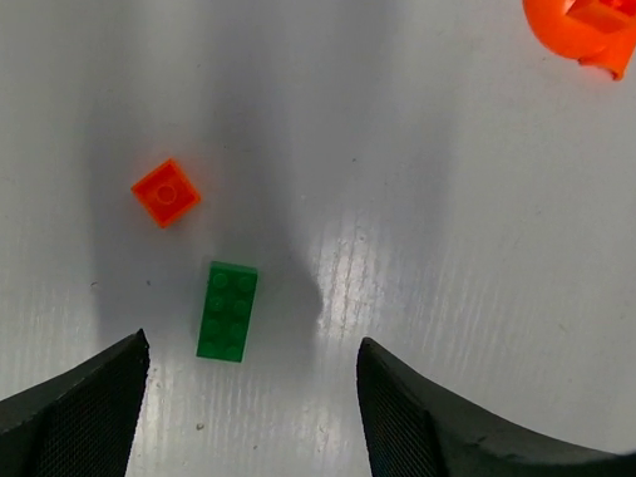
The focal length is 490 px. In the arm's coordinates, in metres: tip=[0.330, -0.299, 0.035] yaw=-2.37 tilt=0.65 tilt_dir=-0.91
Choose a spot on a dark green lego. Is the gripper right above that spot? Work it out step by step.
Dark green lego: pixel (227, 309)
Spot straight below the gripper: (247, 327)
Error right in the image ~ -0.006 m
Error up in the image ~ 0.006 m
Image right, in the arm's axes = (cos(yaw), sin(yaw)) = (cos(-2.37), sin(-2.37)) = (-0.717, -0.697)
Image up, in the arm's axes = (-sin(yaw), cos(yaw)) = (0.697, -0.717)
Move = error right * image right + error up * image up = -0.006 * (-0.717, -0.697) + 0.006 * (0.697, -0.717) = (0.008, 0.000) m
Goal = tip + move = (0.330, -0.299) + (0.008, 0.000) = (0.338, -0.299) m
Length of the move = sqrt(0.008**2 + 0.000**2) = 0.008 m
Lined up (within 0.02 m)? 0.008 < 0.02, so yes
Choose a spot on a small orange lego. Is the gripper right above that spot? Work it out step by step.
Small orange lego: pixel (167, 191)
Spot straight below the gripper: (247, 327)
Error right in the image ~ -0.025 m
Error up in the image ~ 0.045 m
Image right, in the arm's axes = (cos(yaw), sin(yaw)) = (cos(-2.37), sin(-2.37)) = (-0.717, -0.697)
Image up, in the arm's axes = (-sin(yaw), cos(yaw)) = (0.697, -0.717)
Move = error right * image right + error up * image up = -0.025 * (-0.717, -0.697) + 0.045 * (0.697, -0.717) = (0.049, -0.015) m
Goal = tip + move = (0.330, -0.299) + (0.049, -0.015) = (0.379, -0.314) m
Length of the move = sqrt(0.049**2 + (-0.015)**2) = 0.051 m
Lined up (within 0.02 m)? 0.051 >= 0.02, so no
